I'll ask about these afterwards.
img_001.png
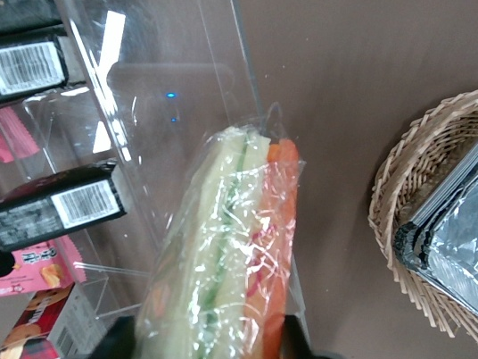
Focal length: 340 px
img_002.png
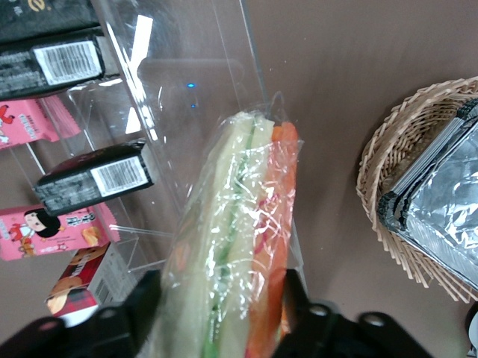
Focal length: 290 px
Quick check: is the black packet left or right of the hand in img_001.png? left
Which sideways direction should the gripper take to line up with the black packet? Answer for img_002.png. left
